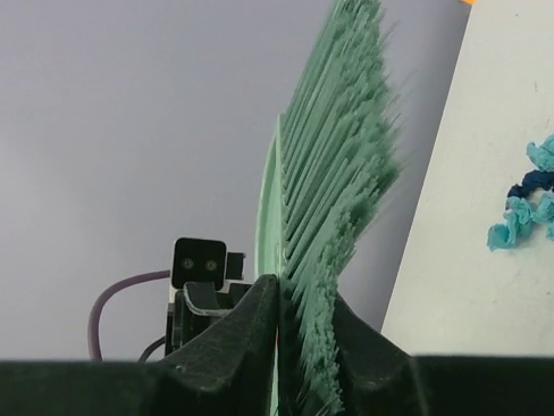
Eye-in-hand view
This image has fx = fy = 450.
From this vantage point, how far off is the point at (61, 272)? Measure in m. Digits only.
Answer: 0.645
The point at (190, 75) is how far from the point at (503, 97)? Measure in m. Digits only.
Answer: 0.440
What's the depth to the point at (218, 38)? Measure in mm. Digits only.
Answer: 679
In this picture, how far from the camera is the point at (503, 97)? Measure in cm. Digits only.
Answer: 58.5
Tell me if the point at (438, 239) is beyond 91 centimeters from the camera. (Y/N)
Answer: N
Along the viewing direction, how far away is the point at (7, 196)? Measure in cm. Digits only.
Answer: 62.4
